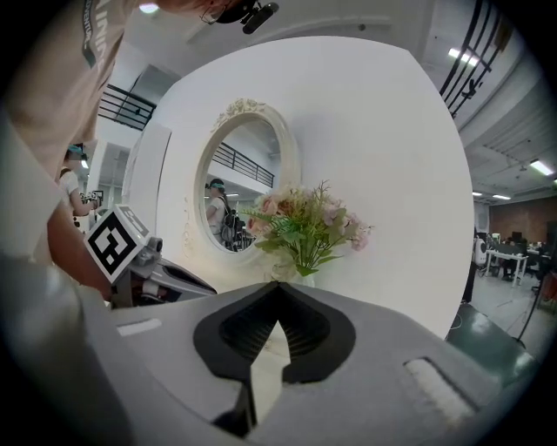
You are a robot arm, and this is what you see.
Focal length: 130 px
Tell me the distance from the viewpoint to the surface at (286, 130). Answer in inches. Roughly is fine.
14 in

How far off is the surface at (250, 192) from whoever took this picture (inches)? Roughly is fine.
18 in

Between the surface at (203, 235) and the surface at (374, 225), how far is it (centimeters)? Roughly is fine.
64 cm

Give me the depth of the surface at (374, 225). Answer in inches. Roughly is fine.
12 in

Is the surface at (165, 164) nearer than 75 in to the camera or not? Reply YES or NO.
YES

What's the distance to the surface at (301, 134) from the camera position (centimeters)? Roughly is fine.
39 cm

